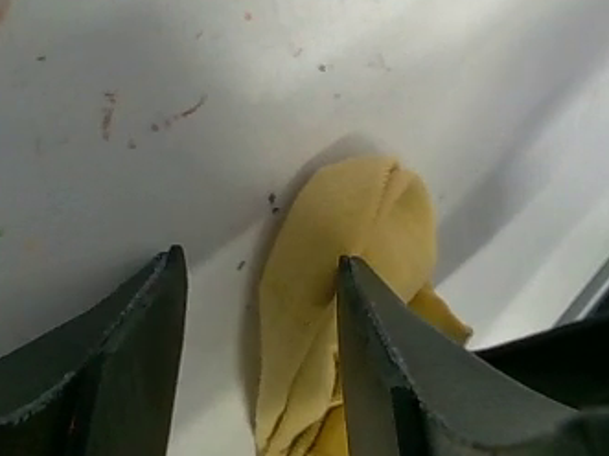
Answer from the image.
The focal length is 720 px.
How far does the arm still need to advance before the fingertips are even with the yellow fabric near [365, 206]?
[1] 2.3cm
[2] 1.2cm
1
Left or right of the gripper: the yellow fabric?
[1] right
[2] left
1
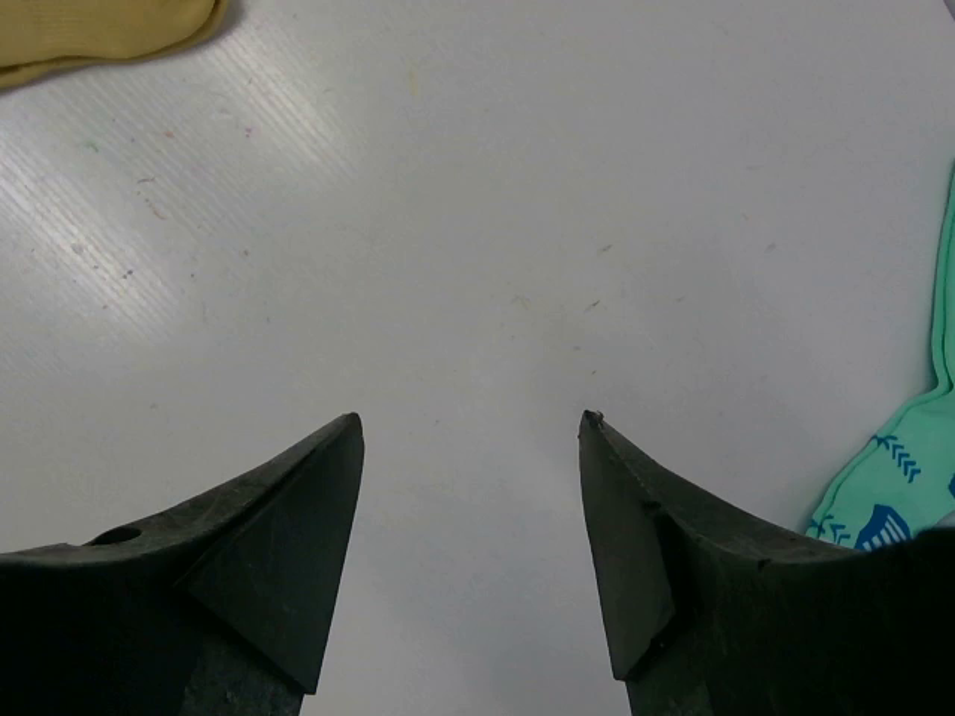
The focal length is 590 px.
How far does the arm still need to advance before the fingertips are even with the sock near [48, 36]?
[1] 49.6cm
[2] 22.6cm
2
Left or right of the gripper: the sock near [48, 36]?
[1] left
[2] right
1
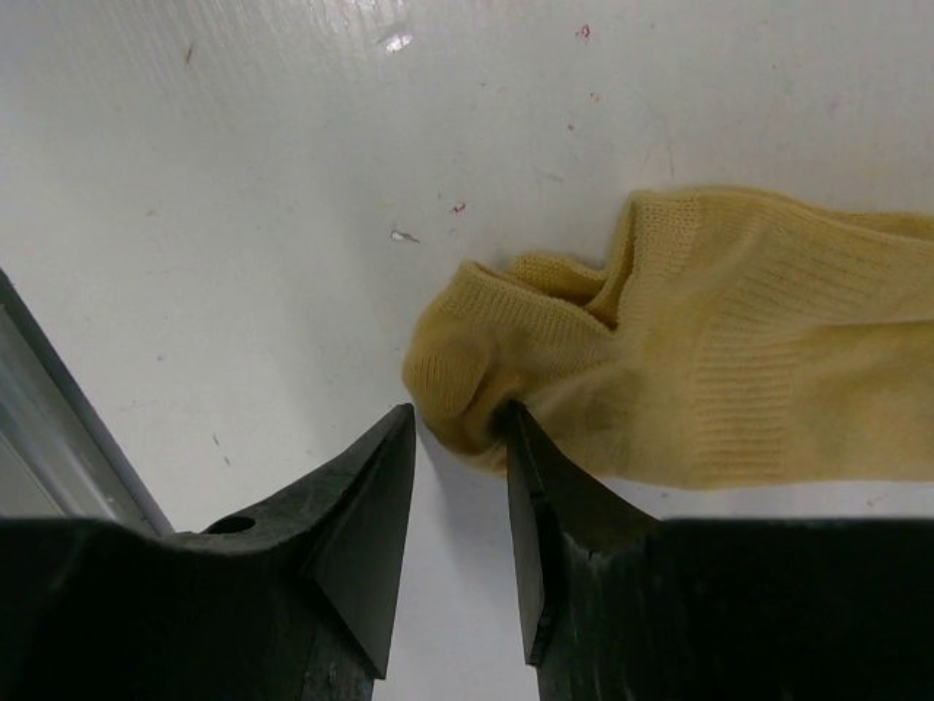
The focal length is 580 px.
Left or right of the gripper: the yellow fabric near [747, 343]?
[1] right
[2] left
1
